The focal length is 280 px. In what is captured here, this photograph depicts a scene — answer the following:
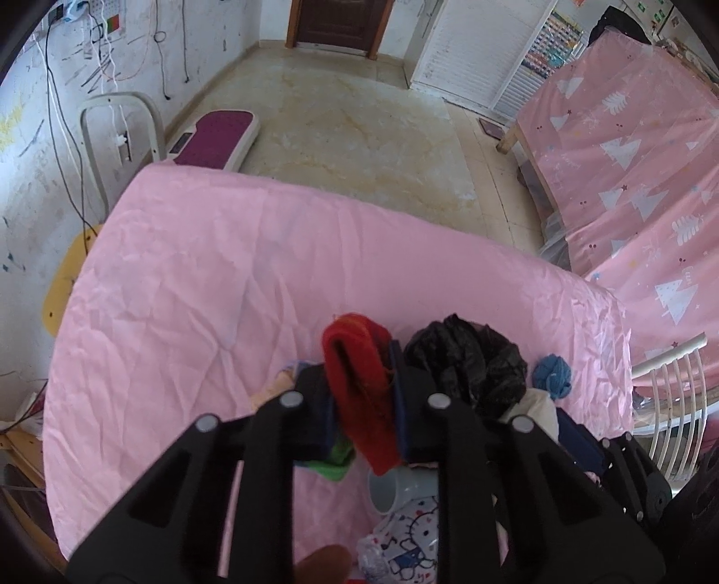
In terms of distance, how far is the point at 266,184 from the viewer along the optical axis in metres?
0.19

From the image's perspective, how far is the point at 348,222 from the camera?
0.19 metres

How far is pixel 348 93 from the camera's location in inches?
63.30

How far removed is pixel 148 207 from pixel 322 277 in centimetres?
15.2

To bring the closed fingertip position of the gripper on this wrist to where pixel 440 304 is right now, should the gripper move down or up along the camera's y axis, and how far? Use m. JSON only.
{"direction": "up", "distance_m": 0.021}

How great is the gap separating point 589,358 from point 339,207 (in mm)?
268

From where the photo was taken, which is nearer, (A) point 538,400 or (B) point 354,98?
(A) point 538,400

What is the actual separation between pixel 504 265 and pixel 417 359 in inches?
5.43

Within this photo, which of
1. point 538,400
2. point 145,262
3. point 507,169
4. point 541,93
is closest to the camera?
point 538,400

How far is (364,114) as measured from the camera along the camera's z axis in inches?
60.00

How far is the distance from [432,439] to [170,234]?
0.640ft

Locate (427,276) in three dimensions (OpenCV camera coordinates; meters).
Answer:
(0.045, -0.006, 0.192)

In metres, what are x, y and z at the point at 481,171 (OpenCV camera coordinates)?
(0.752, -0.715, 1.549)

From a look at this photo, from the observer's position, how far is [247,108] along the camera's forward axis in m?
1.34

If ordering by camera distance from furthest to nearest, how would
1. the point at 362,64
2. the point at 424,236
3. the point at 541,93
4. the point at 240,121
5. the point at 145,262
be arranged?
the point at 362,64 > the point at 541,93 > the point at 240,121 > the point at 424,236 > the point at 145,262

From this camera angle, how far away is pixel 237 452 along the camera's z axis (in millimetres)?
64

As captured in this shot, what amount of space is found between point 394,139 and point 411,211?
0.56 m

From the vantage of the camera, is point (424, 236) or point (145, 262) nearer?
point (145, 262)

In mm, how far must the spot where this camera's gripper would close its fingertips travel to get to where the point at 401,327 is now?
49

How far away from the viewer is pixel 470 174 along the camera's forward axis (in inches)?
59.01

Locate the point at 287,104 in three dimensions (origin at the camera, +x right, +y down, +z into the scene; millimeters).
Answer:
(-471, -1113, 1415)

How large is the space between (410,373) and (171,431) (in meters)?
0.14

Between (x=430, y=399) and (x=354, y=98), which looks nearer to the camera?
(x=430, y=399)

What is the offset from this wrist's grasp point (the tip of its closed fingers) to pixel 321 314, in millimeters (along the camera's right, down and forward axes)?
(-25, -17, 33)

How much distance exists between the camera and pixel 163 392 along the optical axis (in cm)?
12.0

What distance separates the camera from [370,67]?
1.92 metres

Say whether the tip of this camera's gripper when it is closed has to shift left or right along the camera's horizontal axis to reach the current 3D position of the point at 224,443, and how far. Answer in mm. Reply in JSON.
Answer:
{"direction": "left", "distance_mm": 40}
